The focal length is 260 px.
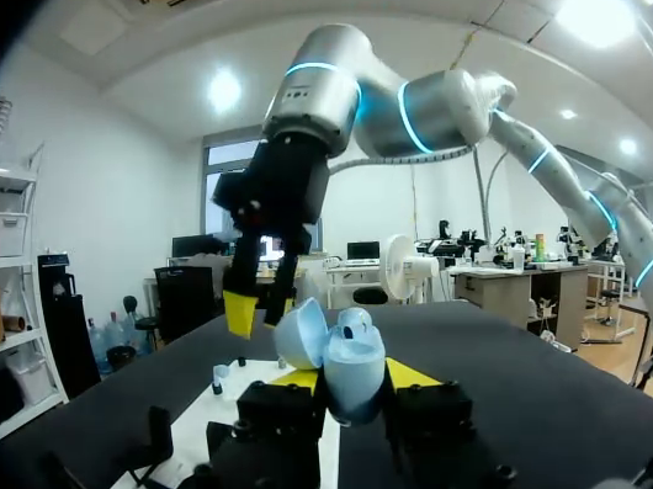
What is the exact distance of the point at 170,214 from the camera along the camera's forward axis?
2.654 m

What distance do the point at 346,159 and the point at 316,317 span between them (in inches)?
115.04

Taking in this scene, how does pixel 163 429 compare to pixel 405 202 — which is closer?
pixel 163 429

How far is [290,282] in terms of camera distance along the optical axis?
0.827ft

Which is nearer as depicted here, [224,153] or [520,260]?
[520,260]

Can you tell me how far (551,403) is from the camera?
0.469 ft

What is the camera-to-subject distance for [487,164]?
8.239 feet

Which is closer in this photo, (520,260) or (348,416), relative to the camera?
(348,416)

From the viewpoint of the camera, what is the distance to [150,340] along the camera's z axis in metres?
1.692

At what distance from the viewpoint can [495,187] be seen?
2518 mm

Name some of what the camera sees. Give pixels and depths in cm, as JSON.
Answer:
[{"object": "case", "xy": [344, 359], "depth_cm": 9.7}]

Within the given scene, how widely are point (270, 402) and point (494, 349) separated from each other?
1.209 ft

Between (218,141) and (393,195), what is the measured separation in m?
2.322

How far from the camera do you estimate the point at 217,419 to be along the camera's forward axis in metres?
0.189

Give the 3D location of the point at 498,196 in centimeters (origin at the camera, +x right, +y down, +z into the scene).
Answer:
(197.7, -60.2, 250.9)

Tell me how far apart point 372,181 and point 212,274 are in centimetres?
192.3

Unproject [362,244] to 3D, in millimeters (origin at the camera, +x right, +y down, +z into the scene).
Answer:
(340, -1, 2424)

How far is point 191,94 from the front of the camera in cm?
199.9
